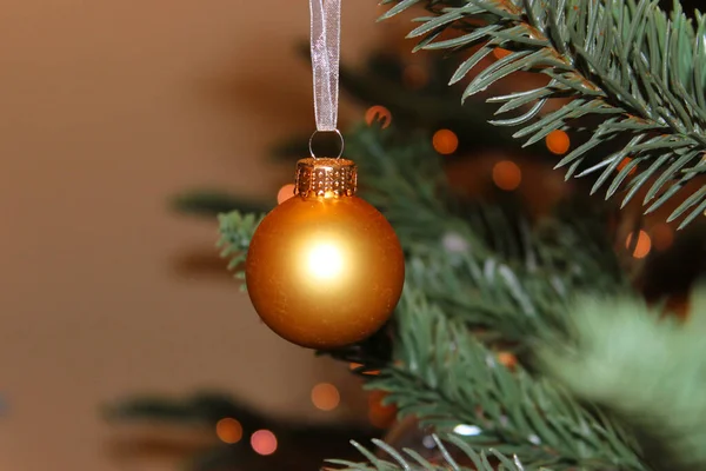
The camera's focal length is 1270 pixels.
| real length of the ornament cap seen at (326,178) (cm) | 1.2 |
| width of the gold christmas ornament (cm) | 3.1 |
